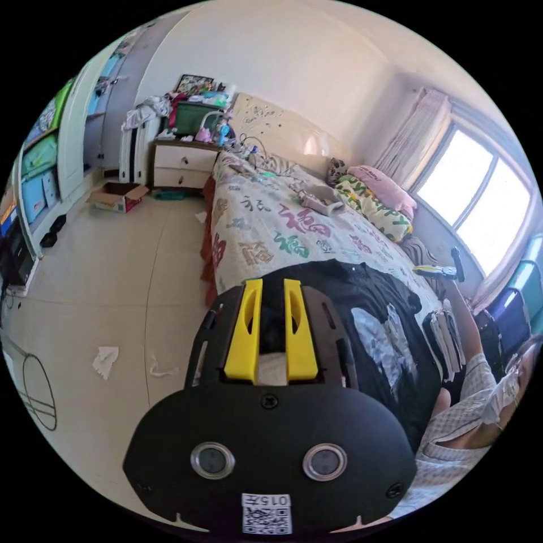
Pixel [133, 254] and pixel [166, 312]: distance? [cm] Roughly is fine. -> It comes to 48 centimetres.
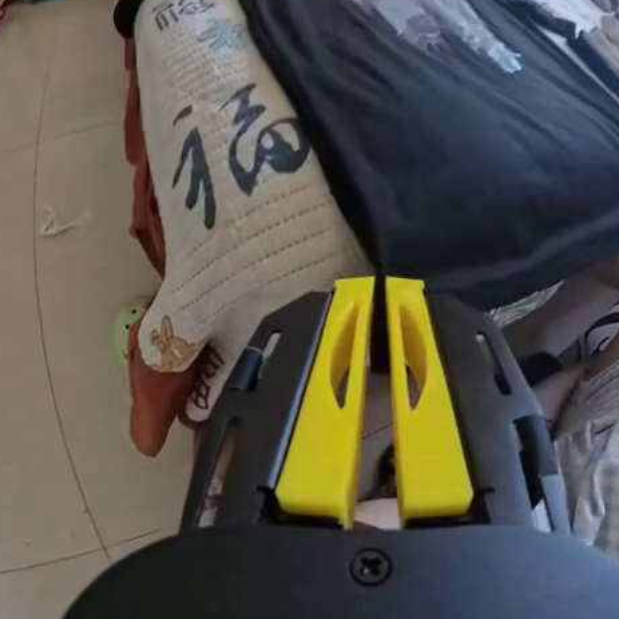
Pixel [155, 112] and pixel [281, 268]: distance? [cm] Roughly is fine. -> It comes to 21 centimetres.
